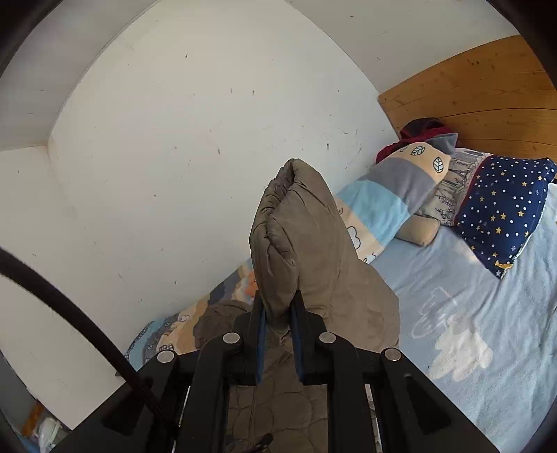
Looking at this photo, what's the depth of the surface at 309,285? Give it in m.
About 0.123 m
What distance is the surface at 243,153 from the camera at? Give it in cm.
About 96.8 cm
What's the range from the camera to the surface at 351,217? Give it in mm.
About 598 mm
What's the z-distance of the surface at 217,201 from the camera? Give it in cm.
About 104.5 cm
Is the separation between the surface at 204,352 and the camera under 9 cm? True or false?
True
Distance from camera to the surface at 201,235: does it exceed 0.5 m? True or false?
True
